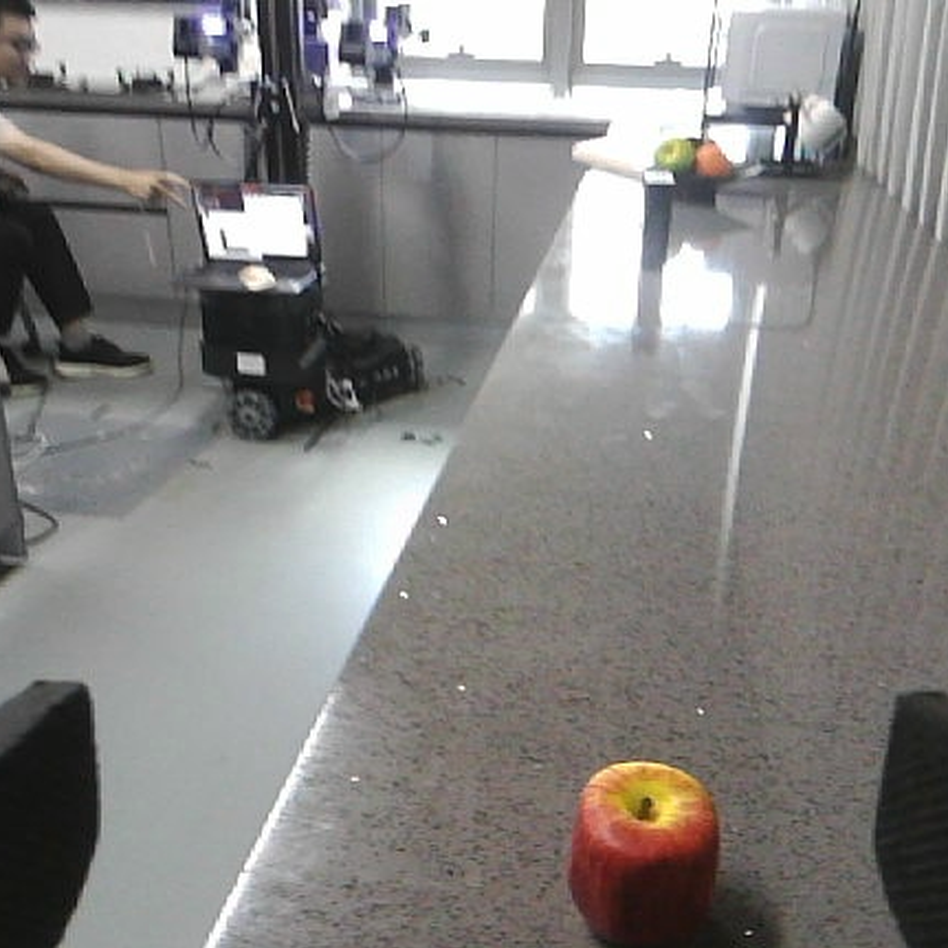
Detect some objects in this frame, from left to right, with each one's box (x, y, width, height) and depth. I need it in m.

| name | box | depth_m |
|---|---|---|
| black mobile robot | [183, 183, 242, 257] | 3.174 |
| laptop | [185, 180, 136, 115] | 3.174 |
| red apple | [567, 761, 152, 187] | 0.447 |

